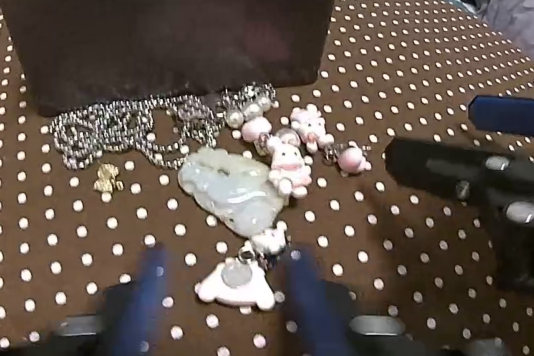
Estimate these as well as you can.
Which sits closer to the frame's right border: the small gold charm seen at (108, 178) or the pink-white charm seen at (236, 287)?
The pink-white charm
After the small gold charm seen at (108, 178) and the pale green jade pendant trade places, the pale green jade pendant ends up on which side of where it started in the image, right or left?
Left
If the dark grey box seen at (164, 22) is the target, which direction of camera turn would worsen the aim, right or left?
Right
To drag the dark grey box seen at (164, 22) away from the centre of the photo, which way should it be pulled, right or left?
Left
